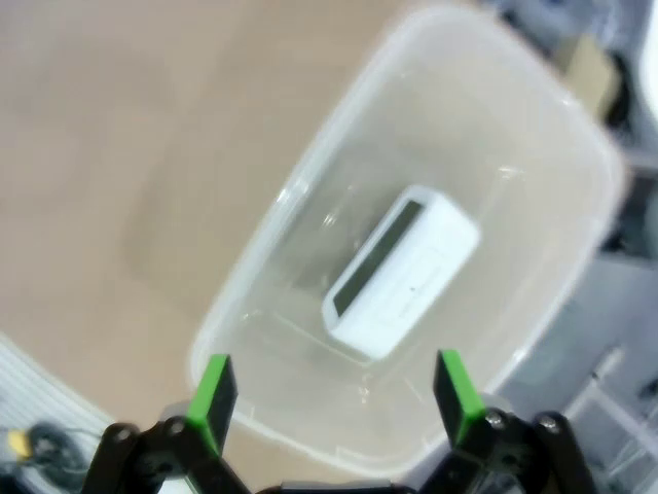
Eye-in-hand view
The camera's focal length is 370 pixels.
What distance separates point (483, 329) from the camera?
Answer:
303 millimetres
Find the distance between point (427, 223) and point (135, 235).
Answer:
256 millimetres
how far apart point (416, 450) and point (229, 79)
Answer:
352 millimetres
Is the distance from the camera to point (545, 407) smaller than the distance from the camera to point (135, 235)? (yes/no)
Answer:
no
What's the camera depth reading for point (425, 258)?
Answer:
263 millimetres
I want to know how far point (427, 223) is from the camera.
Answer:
256 millimetres
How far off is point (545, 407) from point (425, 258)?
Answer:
1815 millimetres
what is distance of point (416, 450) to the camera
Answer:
283 millimetres
